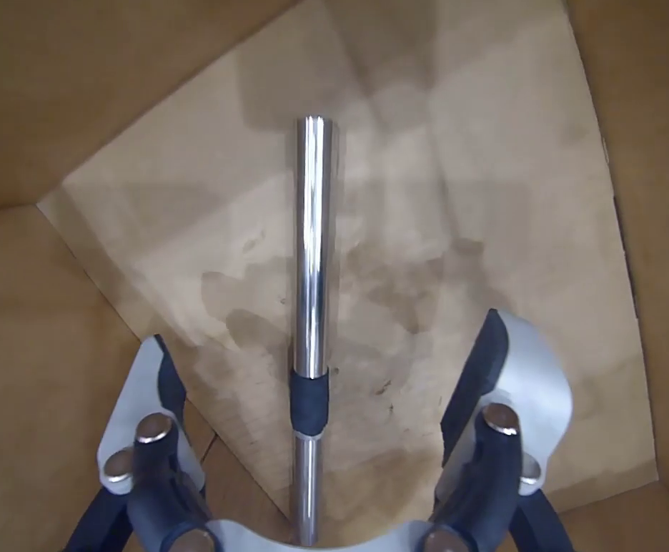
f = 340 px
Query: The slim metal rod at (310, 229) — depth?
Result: 140 millimeters
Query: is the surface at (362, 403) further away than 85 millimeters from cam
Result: yep
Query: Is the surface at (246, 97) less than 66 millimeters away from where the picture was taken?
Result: nope
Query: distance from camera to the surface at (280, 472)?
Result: 192 millimeters
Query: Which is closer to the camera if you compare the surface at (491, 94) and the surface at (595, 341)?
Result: the surface at (491, 94)
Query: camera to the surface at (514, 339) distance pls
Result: 90 millimeters
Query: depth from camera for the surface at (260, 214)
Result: 152 millimeters
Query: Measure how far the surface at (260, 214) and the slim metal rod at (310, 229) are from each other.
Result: 27 millimeters
